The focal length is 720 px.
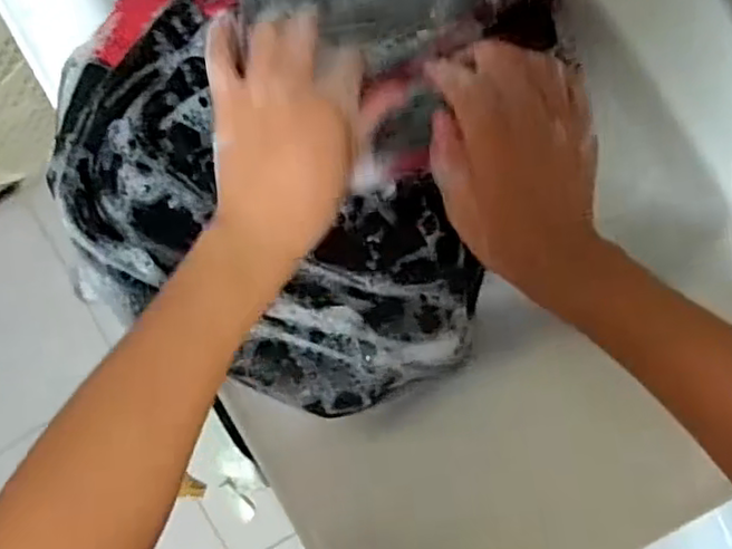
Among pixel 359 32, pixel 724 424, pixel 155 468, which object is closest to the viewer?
pixel 155 468

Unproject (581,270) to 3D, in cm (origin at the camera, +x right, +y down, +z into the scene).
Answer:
(11.3, -0.1, 39.7)

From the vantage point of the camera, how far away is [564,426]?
50.4 centimetres

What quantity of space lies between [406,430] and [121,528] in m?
0.266

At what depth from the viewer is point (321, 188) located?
38.6 centimetres

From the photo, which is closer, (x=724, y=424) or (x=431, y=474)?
(x=724, y=424)

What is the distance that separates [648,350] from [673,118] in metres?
0.194

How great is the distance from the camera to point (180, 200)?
0.452 metres

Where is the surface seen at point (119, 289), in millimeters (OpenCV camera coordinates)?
(-153, 10, 435)

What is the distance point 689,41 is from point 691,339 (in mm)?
234

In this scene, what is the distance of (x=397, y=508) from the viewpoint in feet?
1.639

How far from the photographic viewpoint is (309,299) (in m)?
0.465

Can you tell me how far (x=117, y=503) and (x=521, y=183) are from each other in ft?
0.836

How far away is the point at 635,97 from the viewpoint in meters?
0.533

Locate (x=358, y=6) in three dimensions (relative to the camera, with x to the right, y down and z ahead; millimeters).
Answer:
(-8, -205, 564)

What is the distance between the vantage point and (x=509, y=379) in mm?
518

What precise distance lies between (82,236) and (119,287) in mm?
39

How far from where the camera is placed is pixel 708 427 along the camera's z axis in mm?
378

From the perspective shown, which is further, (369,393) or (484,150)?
(369,393)

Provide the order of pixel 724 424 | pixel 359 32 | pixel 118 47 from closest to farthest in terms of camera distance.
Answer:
pixel 724 424, pixel 118 47, pixel 359 32

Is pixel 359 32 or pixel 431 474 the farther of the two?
pixel 359 32

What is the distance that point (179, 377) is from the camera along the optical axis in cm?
31.4

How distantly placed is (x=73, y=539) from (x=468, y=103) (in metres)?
0.278
